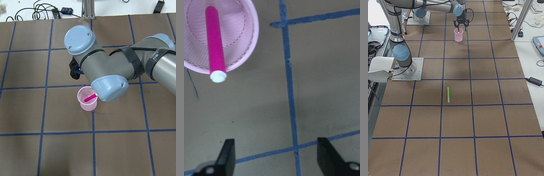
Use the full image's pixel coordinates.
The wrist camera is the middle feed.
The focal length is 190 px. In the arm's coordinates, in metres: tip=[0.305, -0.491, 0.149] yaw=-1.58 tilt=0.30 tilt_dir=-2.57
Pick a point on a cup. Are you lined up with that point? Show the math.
Cup: at (236, 30)
Going straight down, the gripper lands at: (252, 80)
Gap right in the picture: about -0.022 m
Gap up in the picture: about 0.082 m
Picture right, in the arm's axes = (cos(yaw), sin(yaw)) = (cos(-1.58), sin(-1.58)) = (-0.009, -1.000)
Picture up, in the arm's axes = (-sin(yaw), cos(yaw)) = (1.000, -0.009)
Move = gap right * picture right + gap up * picture up = -0.022 * (-0.009, -1.000) + 0.082 * (1.000, -0.009) = (0.082, 0.021) m
New position = tip + move = (0.305, -0.491) + (0.082, 0.021) = (0.387, -0.470) m
Distance to move = sqrt(0.082^2 + 0.021^2) = 0.085 m
Lined up (within 0.02 m)? 0.085 >= 0.02, so no
